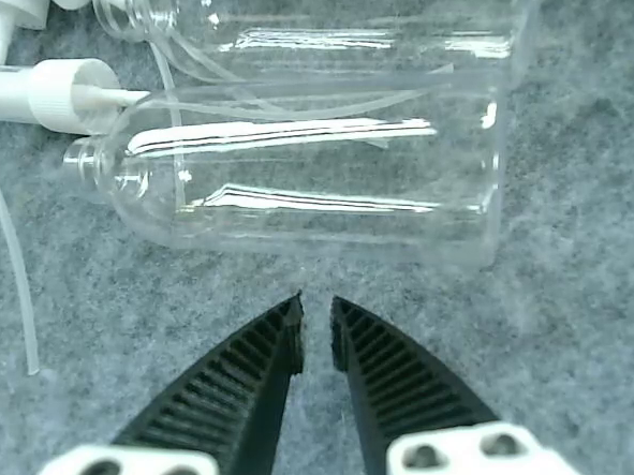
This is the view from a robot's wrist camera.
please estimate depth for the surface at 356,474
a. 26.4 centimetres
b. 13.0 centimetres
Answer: b.
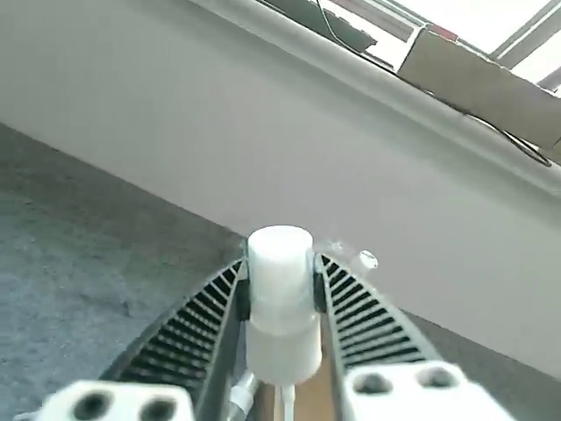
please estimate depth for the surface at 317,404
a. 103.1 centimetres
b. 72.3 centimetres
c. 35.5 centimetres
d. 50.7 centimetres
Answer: c.
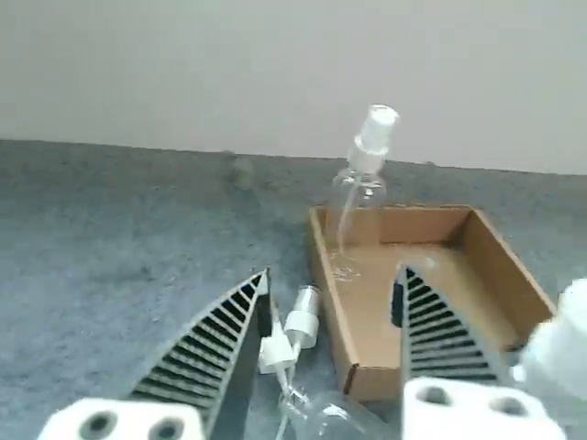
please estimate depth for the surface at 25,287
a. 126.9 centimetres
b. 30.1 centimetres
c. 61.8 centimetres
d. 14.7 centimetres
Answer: b.
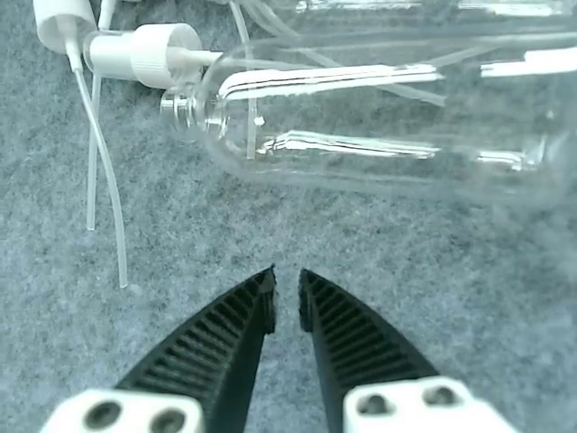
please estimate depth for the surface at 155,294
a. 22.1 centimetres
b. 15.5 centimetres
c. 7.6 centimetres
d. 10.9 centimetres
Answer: b.
